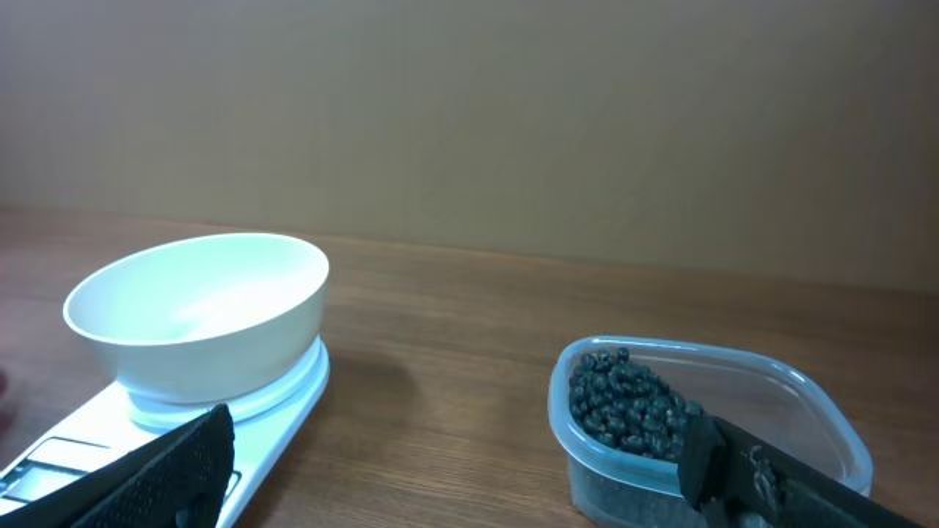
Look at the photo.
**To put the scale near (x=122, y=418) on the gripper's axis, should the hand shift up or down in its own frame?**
down

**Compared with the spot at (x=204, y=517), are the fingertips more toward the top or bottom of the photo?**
top

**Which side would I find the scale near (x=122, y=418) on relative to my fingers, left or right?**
left

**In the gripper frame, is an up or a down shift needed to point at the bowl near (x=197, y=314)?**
down

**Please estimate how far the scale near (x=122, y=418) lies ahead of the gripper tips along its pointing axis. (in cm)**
17.2 cm

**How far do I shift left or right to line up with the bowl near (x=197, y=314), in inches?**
8.8 in to the left

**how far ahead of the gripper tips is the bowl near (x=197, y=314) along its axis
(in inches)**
10.5 in

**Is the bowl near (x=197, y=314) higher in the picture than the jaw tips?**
yes

